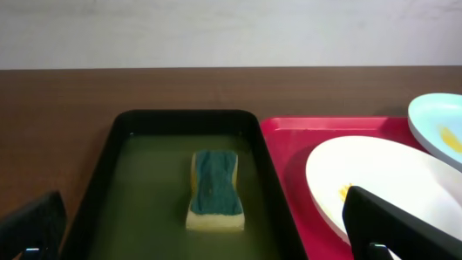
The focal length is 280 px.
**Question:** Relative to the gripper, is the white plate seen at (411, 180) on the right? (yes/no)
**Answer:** yes

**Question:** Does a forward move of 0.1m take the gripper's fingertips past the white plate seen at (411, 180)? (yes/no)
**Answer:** no

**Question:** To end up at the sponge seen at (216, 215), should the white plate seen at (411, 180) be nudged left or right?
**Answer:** left

